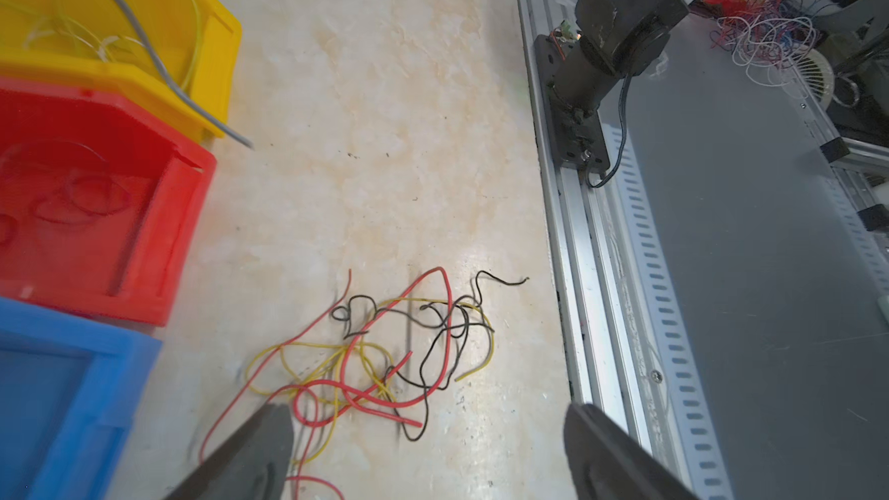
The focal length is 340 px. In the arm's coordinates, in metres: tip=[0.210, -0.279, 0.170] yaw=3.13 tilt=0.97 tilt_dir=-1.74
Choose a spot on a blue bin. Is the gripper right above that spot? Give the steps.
Blue bin: at (36, 376)
Spot straight below the gripper: (367, 410)
Error right in the picture ≈ -0.195 m
Error up in the picture ≈ 0.018 m
Picture right, in the arm's axes = (cos(yaw), sin(yaw)) = (cos(3.13), sin(3.13)) = (-1.000, 0.012)
Picture up, in the arm's axes = (-sin(yaw), cos(yaw)) = (-0.012, -1.000)
Move = error right × picture right + error up × picture up = -0.195 × (-1.000, 0.012) + 0.018 × (-0.012, -1.000) = (0.195, -0.020) m
New position = tip + move = (0.210, -0.279) + (0.195, -0.020) = (0.405, -0.299) m
Distance to move = √(0.195² + (-0.020)²) = 0.196 m
Lined up (within 0.02 m)? 0.196 ≥ 0.02, so no
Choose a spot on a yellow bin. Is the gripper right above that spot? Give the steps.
Yellow bin: at (20, 18)
Spot straight below the gripper: (367, 410)
Error right in the picture ≈ -0.290 m
Error up in the picture ≈ 0.257 m
Picture right, in the arm's axes = (cos(yaw), sin(yaw)) = (cos(3.13), sin(3.13)) = (-1.000, 0.012)
Picture up, in the arm's axes = (-sin(yaw), cos(yaw)) = (-0.012, -1.000)
Move = error right × picture right + error up × picture up = -0.290 × (-1.000, 0.012) + 0.257 × (-0.012, -1.000) = (0.287, -0.260) m
New position = tip + move = (0.210, -0.279) + (0.287, -0.260) = (0.497, -0.539) m
Distance to move = √(0.287² + (-0.260)²) = 0.387 m
Lined up (within 0.02 m)? 0.387 ≥ 0.02, so no
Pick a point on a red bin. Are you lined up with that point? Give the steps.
Red bin: at (67, 185)
Spot straight below the gripper: (367, 410)
Error right in the picture ≈ -0.225 m
Error up in the picture ≈ 0.134 m
Picture right, in the arm's axes = (cos(yaw), sin(yaw)) = (cos(3.13), sin(3.13)) = (-1.000, 0.012)
Picture up, in the arm's axes = (-sin(yaw), cos(yaw)) = (-0.012, -1.000)
Move = error right × picture right + error up × picture up = -0.225 × (-1.000, 0.012) + 0.134 × (-0.012, -1.000) = (0.223, -0.137) m
New position = tip + move = (0.210, -0.279) + (0.223, -0.137) = (0.433, -0.416) m
Distance to move = √(0.223² + (-0.137)²) = 0.262 m
Lined up (within 0.02 m)? 0.262 ≥ 0.02, so no
